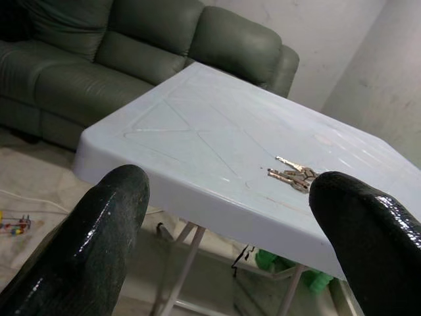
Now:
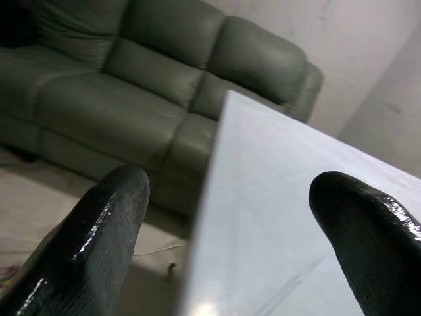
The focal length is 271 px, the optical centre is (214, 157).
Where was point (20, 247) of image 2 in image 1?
[28, 208]
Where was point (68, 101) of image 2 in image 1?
[63, 84]
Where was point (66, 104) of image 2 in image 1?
[61, 86]
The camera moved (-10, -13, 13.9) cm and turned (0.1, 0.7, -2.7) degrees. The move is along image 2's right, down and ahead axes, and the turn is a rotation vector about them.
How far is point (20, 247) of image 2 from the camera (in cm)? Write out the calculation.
Match in image 1: (28, 208)
Lens distortion: small
With the camera's turn undone = (28, 208) rotated by (-0.1, -0.7, 2.7) degrees = (21, 200)
Disparity in y = 200 - 247 = -47 px
Pixels from centre = 200 - 157 = 43 px
Depth = (focal length · move down - pixels from centre · move ahead) / disparity = (271 · (-13) - 43 · 13.9) / (-47) = (-3523 - 597.7) / (-47) = -4120.7 / (-47) = 87.7 cm
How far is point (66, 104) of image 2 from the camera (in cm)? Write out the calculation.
Match in image 1: (61, 86)
Lens distortion: small
With the camera's turn undone = (61, 86) rotated by (-0.1, -0.7, 2.7) degrees = (60, 79)
Disparity in y = 79 - 104 = -25 px
Pixels from centre = 79 - 157 = -78 px
Depth = (focal length · move down - pixels from centre · move ahead) / disparity = (271 · (-13) - (-78) · 13.9) / (-25) = (-3523 - (-1084.2)) / (-25) = -2438.8 / (-25) = 97.6 cm
